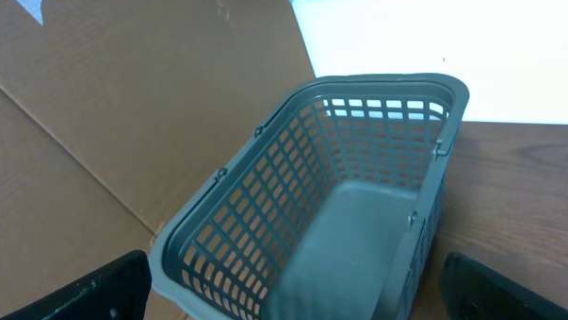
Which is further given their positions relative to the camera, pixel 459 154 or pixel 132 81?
pixel 459 154

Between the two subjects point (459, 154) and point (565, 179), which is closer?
point (565, 179)

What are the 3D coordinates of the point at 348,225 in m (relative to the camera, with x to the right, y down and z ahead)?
(0.132, 0.133, 0.625)

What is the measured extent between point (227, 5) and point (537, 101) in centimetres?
67.8

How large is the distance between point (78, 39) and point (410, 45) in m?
0.643

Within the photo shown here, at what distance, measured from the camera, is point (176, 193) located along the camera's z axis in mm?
566

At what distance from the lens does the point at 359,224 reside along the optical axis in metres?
0.618

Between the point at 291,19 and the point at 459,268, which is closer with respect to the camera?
the point at 459,268

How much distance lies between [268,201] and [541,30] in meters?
0.597

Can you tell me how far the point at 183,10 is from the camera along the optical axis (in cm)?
53.3

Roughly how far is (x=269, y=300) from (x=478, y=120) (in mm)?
634

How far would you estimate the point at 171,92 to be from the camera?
534 millimetres

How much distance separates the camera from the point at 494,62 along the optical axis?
0.629 metres

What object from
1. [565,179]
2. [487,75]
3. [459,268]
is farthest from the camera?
[487,75]

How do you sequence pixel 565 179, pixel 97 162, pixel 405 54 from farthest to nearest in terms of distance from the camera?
pixel 405 54
pixel 565 179
pixel 97 162

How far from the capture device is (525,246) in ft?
1.592

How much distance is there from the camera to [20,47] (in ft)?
1.234

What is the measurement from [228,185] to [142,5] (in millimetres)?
313

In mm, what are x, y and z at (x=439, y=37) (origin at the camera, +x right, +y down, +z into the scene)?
(339, -267, 653)

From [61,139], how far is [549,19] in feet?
2.704

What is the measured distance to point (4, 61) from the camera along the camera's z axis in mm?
367

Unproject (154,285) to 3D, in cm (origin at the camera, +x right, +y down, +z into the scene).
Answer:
(-14.5, 14.0, 34.4)

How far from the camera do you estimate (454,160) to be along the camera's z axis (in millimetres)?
667
